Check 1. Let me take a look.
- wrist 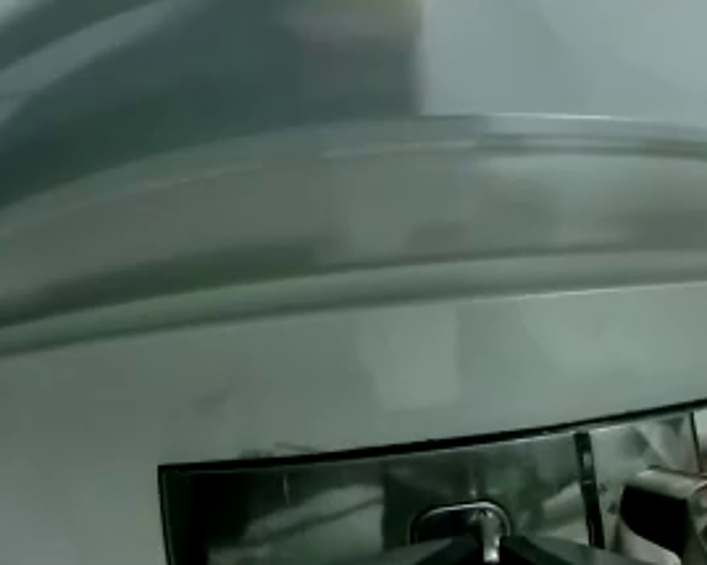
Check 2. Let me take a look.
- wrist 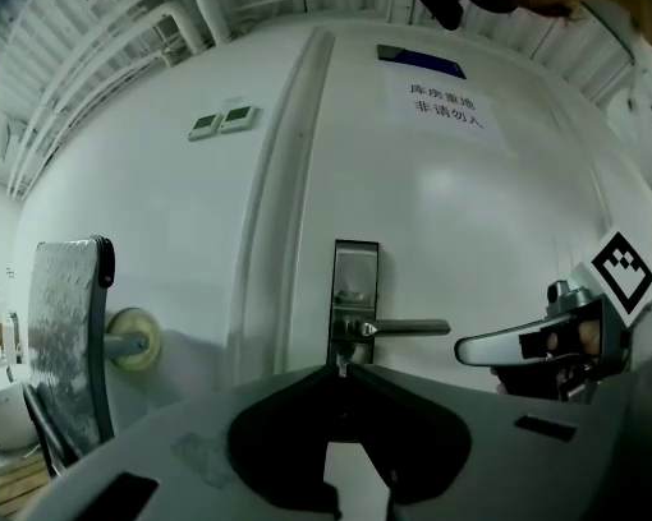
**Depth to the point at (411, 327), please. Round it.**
The depth of the point at (411, 327) is 21 centimetres.

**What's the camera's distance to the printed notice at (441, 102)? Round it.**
The printed notice at (441, 102) has a depth from the camera of 35 centimetres.

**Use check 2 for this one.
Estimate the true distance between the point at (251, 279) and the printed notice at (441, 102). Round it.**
Between the point at (251, 279) and the printed notice at (441, 102), the distance is 59 centimetres.

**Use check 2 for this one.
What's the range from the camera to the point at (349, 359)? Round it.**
The camera sees the point at (349, 359) at a depth of 25 centimetres.

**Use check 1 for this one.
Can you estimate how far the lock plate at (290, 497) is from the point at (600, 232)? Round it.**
Taking depth into account, the point at (600, 232) and the lock plate at (290, 497) are 18 centimetres apart.

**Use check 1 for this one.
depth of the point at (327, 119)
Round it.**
Seen from the camera, the point at (327, 119) lies at a depth of 25 centimetres.

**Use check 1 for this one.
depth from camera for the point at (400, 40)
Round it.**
In camera coordinates, the point at (400, 40) has a depth of 28 centimetres.

